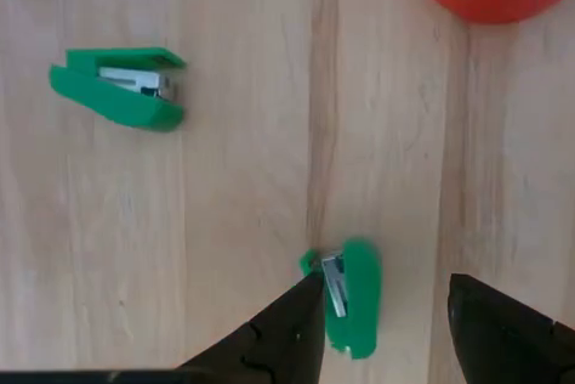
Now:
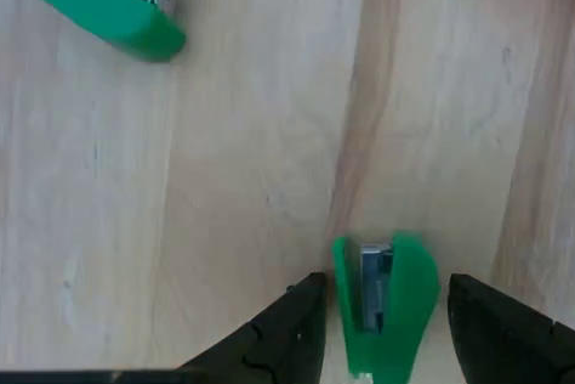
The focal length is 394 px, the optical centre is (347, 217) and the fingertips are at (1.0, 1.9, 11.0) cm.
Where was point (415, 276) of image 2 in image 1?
[363, 271]
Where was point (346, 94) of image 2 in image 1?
[307, 136]
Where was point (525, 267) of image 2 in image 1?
[461, 250]
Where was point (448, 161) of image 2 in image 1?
[390, 176]
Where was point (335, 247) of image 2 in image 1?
[302, 260]
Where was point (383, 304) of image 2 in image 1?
[346, 295]
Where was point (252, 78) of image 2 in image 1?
[237, 133]
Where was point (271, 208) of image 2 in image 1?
[262, 229]
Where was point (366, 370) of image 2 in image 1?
[345, 344]
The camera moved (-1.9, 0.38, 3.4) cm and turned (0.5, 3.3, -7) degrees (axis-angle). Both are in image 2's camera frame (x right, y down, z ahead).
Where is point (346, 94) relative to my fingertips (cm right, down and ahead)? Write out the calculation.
Match in image 1: (307, 136)
Lens distortion: small
Corrected for the turn = (307, 136) rotated by (-0.5, -3.3, 7) degrees = (294, 133)
Shift in x = 294 - 346 = -52 px
Pixels from centre = 294 - 347 = -53 px
Depth = (focal length × move right - pixels from centre × move ahead) / shift = (394 × (-1.9) - (-53) × 3.4) / (-52) = (-748.6 - (-180.2)) / (-52) = -568.4 / (-52) = 10.9 cm
Right of the camera = (x - centre x) × depth / focal length = (346 - 347) × 10.9 / 394 = 0.0 cm
Down from the camera = (y - centre y) × depth / focal length = (94 - 217) × 10.9 / 394 = -3.4 cm
From the fingertips = (right, down, depth) - fingertips = (0.0, -3.4, 10.9) - (1.0, 1.9, 11.0) = (-1.0, -5.3, -0.1) cm
If I closed now, would that point be between the fingertips? no
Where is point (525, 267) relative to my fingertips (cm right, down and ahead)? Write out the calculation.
Match in image 1: (461, 250)
Lens distortion: small
Corrected for the turn = (461, 250) rotated by (-0.5, -3.3, 7) degrees = (432, 265)
Shift in x = 432 - 525 = -93 px
Pixels from centre = 432 - 347 = 85 px
Depth = (focal length × move right - pixels from centre × move ahead) / shift = (394 × (-1.9) - 85 × 3.4) / (-93) = (-748.6 - 289) / (-93) = -1037.6 / (-93) = 11.2 cm
Right of the camera = (x - centre x) × depth / focal length = (525 - 347) × 11.2 / 394 = 5.1 cm
Down from the camera = (y - centre y) × depth / focal length = (267 - 217) × 11.2 / 394 = 1.4 cm
From the fingertips = (right, down, depth) - fingertips = (5.1, 1.4, 11.2) - (1.0, 1.9, 11.0) = (4.1, -0.5, 0.2) cm
If I closed now, would that point be between the fingertips? maybe
